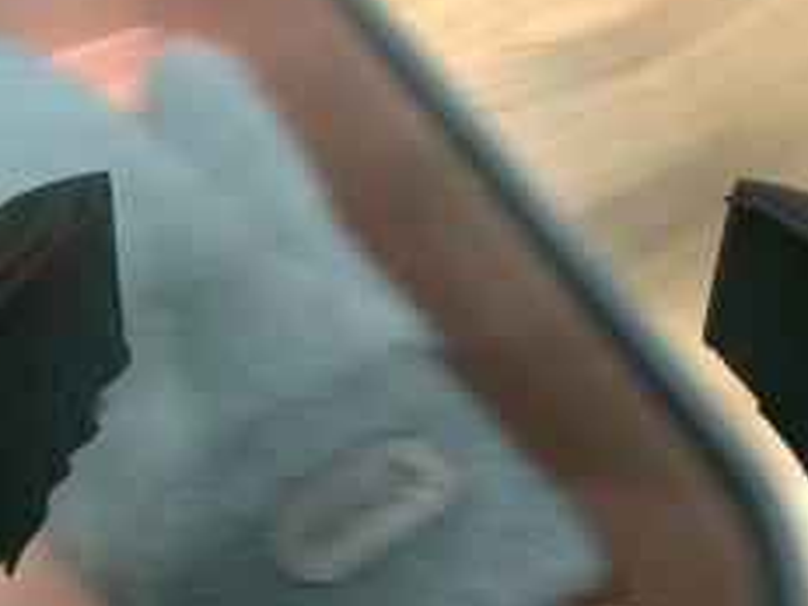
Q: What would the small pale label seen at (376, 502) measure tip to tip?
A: 0.039m
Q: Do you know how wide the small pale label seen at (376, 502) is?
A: 0.018m
